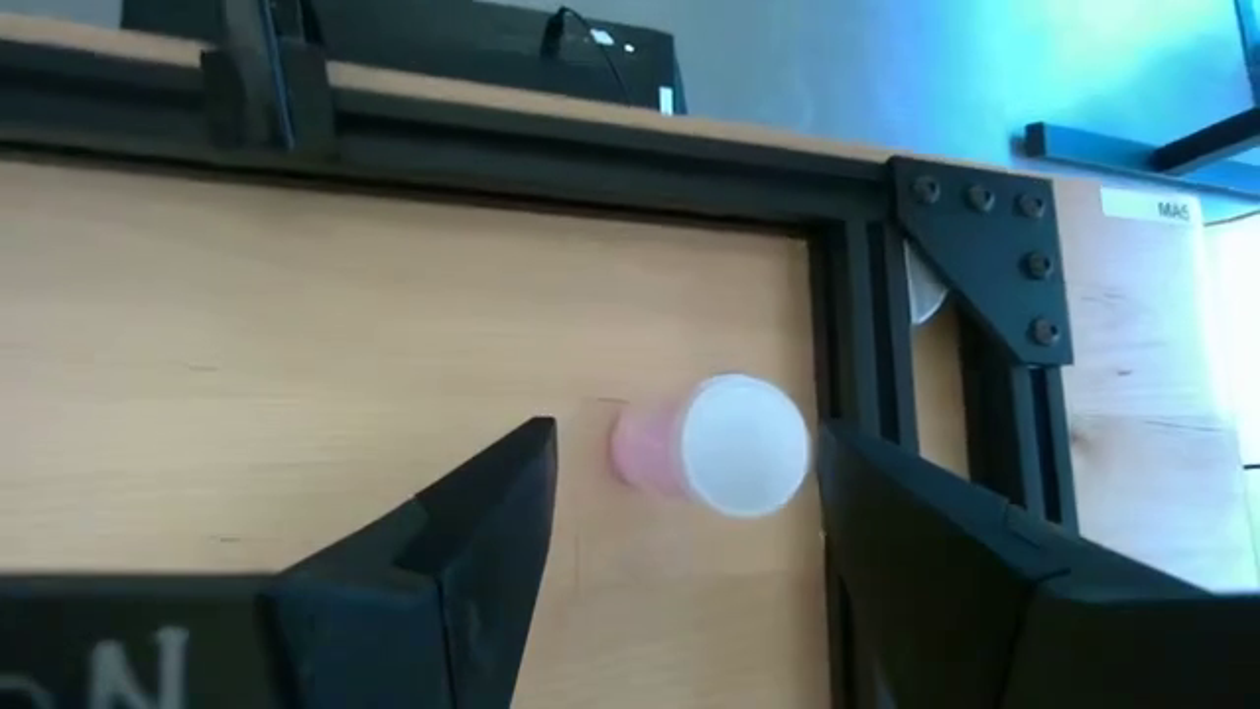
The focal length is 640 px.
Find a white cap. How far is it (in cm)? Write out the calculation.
Pixel: (745, 434)
Endpoints: (683, 416), (803, 476)
Size in pixels = sqrt((803 - 683)**2 + (476 - 416)**2) = 134 px
True size ~ 2.7 cm
Depth = focal length * true size / size in pixels = 640 * 2.7 / 134 = 12.9 cm
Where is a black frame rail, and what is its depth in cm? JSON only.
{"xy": [243, 117], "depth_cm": 14.7}
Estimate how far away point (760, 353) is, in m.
0.201
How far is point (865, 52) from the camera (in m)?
1.230
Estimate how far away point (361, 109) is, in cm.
15.7
